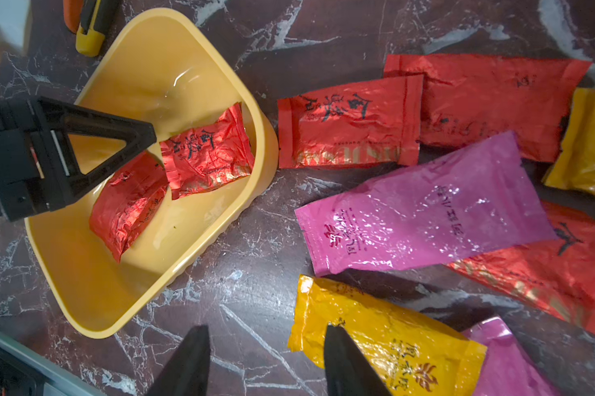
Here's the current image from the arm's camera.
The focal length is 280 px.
(1) If only the left half of the picture were kept, would the orange bag at (584, 275) be cropped out?
Solution: Yes
(2) Would the smaller orange-yellow tea bag at (425, 361) mostly fit inside a crop of the image's right half?
Solution: Yes
(3) From which side should air be blown at the orange bag at (584, 275) to move it away from the photo's middle, right or left?
Solution: Left
